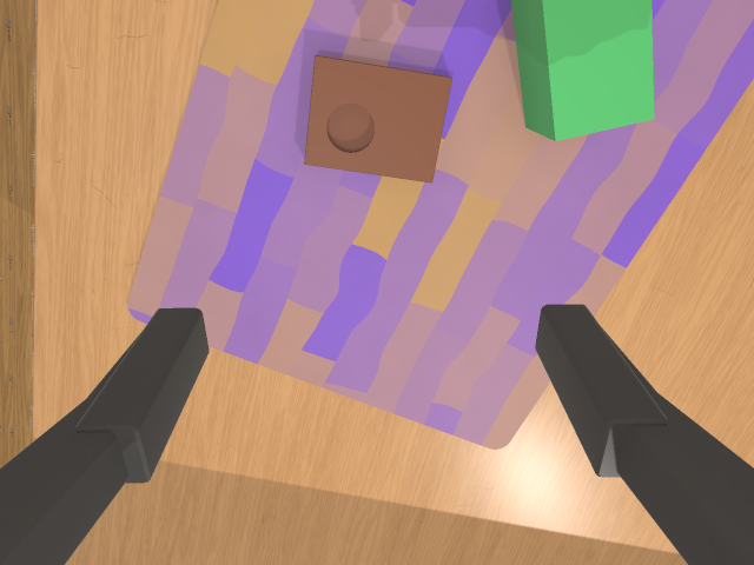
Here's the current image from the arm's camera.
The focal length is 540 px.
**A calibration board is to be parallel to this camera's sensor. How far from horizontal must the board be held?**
Around 23 deg.

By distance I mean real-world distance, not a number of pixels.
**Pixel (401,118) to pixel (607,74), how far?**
Around 11.9 centimeters.

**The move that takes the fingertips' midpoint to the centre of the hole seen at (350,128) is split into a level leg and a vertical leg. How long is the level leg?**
Around 1.7 centimeters.

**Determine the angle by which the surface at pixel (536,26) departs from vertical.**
Around 0 deg.

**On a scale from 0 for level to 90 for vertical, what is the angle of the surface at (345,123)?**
Around 0 deg.

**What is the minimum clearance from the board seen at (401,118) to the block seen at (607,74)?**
Around 4.3 centimeters.

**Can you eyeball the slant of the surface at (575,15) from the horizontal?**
Around 0 deg.

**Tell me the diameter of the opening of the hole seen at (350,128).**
Around 3.0 centimeters.

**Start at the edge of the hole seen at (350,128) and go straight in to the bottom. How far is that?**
Around 0.6 centimeters.

